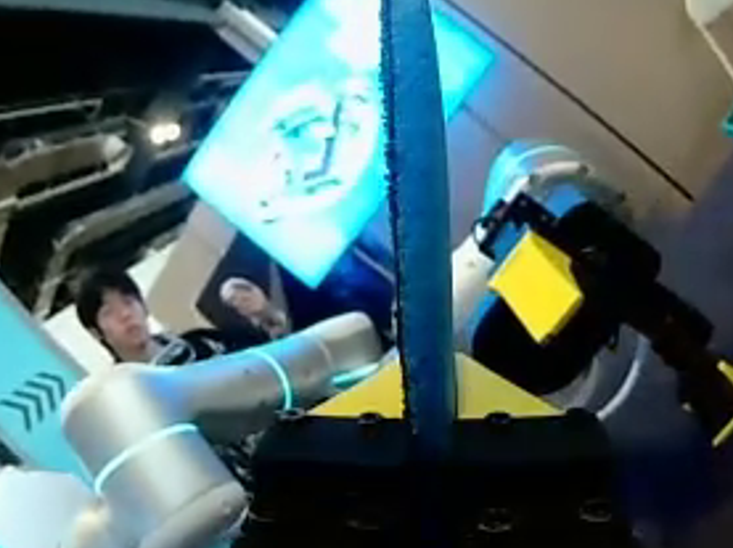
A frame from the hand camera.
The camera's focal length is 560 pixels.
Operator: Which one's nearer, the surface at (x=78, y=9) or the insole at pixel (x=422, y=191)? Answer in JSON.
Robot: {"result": "insole at pixel (x=422, y=191)"}
